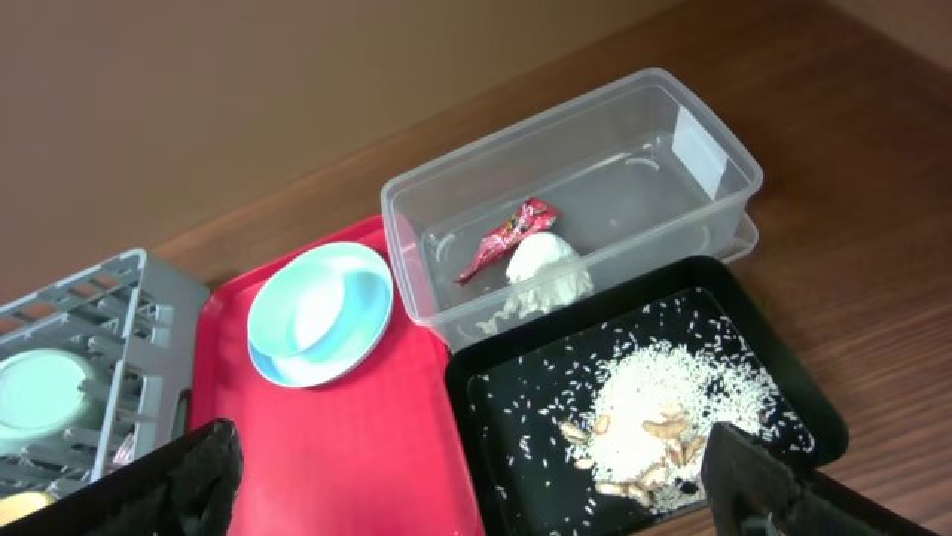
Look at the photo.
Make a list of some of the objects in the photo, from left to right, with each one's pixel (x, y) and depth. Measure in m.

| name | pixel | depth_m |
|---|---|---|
| white bowl | [40, 396] | 0.503 |
| gray dish rack | [131, 314] | 0.519 |
| white bowl | [298, 305] | 0.582 |
| light blue plate | [365, 311] | 0.542 |
| red placemat | [375, 448] | 0.461 |
| black tray | [522, 480] | 0.408 |
| red candy wrapper | [534, 215] | 0.534 |
| white crumpled plastic bag | [539, 252] | 0.475 |
| clear plastic bin | [643, 176] | 0.534 |
| white rice pile | [650, 383] | 0.418 |

